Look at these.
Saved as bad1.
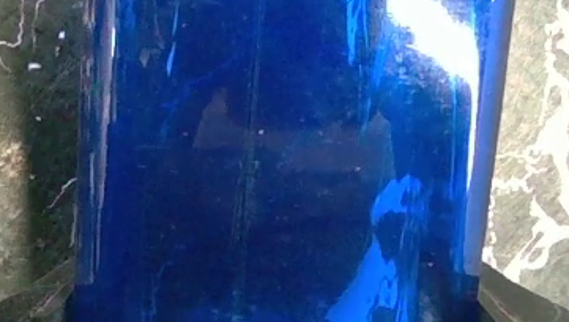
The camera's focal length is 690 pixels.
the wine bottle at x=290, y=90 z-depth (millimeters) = 98
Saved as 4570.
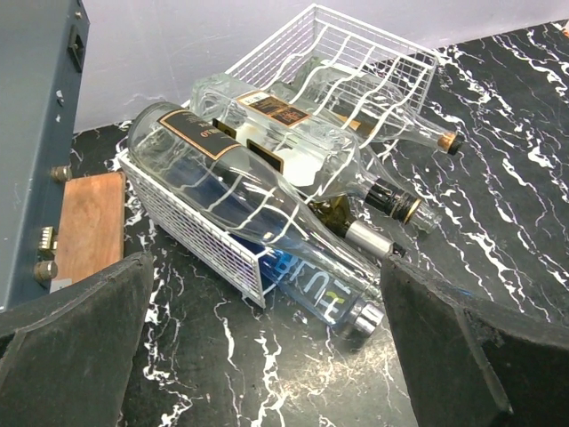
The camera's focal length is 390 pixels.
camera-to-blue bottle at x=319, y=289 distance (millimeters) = 471
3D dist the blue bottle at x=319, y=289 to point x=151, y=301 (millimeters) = 212
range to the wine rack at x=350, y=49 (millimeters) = 560
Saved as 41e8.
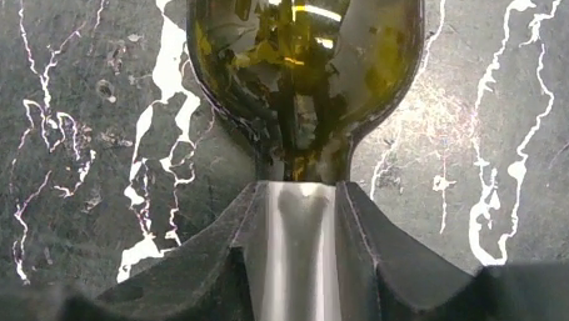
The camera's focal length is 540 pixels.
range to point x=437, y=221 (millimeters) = 211
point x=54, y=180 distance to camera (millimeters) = 205
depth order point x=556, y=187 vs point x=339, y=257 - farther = point x=556, y=187
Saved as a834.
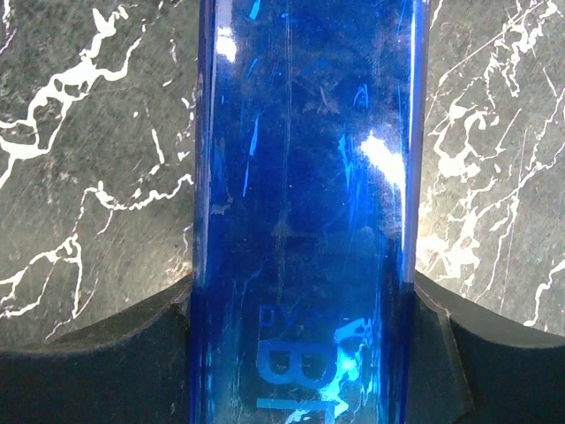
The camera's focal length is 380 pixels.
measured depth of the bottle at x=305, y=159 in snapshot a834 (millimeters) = 101
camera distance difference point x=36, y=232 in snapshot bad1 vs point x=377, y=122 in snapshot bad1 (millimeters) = 58
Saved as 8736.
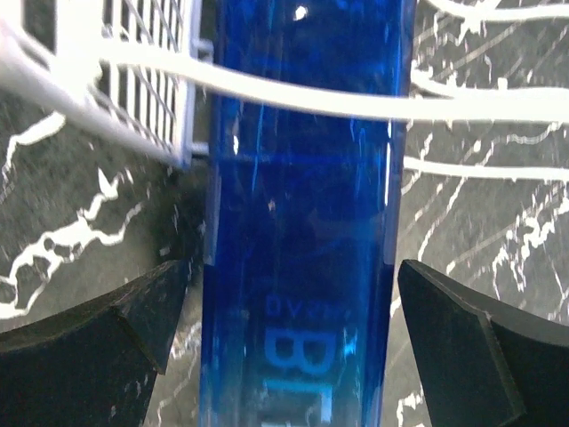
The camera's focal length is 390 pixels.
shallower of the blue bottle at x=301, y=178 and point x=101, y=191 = blue bottle at x=301, y=178
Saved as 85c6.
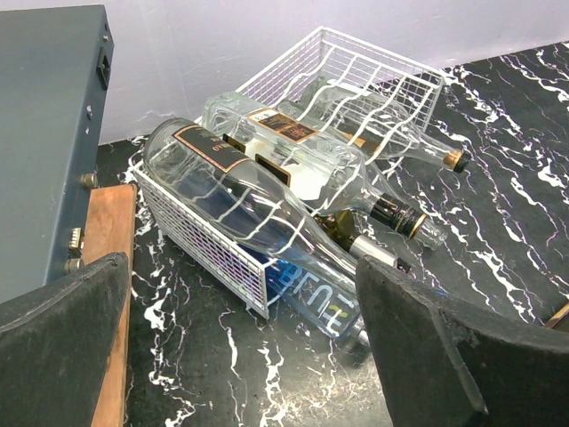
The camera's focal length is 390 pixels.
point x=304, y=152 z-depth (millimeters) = 413
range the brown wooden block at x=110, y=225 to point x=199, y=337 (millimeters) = 221
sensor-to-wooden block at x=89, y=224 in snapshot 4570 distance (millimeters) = 528
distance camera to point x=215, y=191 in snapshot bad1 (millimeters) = 99
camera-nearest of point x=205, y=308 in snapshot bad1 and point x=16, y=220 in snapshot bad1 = point x=205, y=308 in snapshot bad1
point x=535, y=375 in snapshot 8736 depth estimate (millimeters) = 64
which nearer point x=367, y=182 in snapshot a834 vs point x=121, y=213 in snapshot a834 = point x=367, y=182 in snapshot a834
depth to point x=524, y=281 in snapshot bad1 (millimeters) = 185
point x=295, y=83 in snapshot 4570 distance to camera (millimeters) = 546
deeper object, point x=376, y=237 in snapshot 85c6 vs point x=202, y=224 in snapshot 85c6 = point x=376, y=237 in snapshot 85c6
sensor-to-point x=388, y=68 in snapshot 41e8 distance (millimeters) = 139
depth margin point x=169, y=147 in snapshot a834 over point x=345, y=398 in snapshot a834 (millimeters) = 95
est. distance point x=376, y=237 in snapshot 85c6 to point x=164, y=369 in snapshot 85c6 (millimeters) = 329
